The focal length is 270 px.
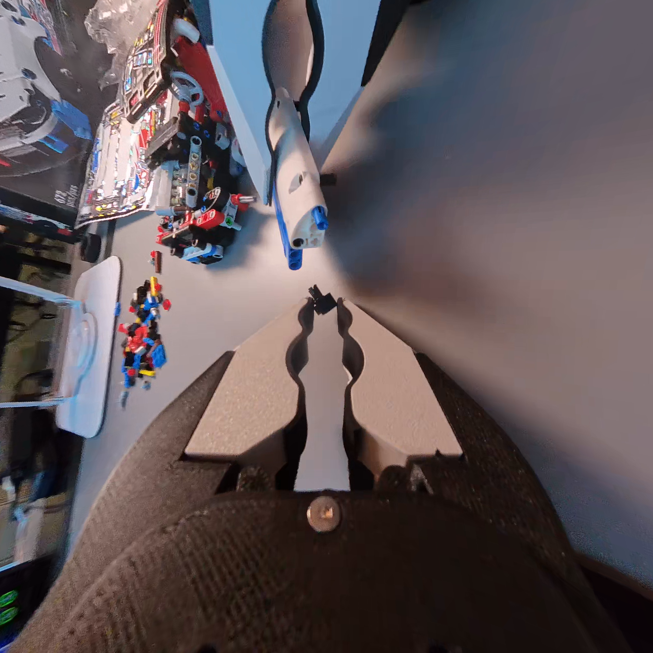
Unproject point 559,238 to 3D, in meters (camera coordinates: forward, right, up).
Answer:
(0.106, 0.090, 0.034)

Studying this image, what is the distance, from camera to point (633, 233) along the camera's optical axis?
0.310 ft

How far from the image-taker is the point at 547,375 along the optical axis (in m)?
0.103

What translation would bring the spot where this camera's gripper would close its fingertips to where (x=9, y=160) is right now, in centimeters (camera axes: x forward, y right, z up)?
(21.1, -42.2, 20.6)

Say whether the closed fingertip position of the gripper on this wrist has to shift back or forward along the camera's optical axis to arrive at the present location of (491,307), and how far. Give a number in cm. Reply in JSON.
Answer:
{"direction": "back", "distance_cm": 3.7}

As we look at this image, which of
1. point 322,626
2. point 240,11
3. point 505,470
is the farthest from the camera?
point 240,11

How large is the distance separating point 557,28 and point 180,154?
0.236m

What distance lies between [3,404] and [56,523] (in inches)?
6.97

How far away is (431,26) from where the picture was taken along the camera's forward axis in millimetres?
146

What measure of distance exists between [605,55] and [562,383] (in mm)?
125

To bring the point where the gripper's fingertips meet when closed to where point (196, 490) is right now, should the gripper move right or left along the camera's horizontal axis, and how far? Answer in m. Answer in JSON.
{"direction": "left", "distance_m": 0.027}

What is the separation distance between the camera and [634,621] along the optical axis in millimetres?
78

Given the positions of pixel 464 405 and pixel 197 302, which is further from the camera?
pixel 197 302

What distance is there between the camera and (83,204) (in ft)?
1.289

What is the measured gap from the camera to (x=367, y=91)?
165 millimetres

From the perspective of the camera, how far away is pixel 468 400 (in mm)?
78

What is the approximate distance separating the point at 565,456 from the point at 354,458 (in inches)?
3.38

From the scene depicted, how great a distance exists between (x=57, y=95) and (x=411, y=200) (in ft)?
1.848

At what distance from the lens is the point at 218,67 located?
0.356ft

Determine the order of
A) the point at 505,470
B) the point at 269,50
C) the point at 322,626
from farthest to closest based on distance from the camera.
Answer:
the point at 269,50
the point at 505,470
the point at 322,626

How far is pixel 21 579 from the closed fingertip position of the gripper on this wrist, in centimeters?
56.2

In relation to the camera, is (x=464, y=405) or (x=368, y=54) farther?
(x=368, y=54)

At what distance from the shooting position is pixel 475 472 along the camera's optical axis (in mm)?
61

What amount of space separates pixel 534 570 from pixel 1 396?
15.575 feet

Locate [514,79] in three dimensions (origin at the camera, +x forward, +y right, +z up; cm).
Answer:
(12.0, 8.3, 10.9)

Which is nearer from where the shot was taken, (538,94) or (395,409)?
(395,409)

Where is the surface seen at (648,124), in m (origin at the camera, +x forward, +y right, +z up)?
(0.095, 0.112, 0.070)
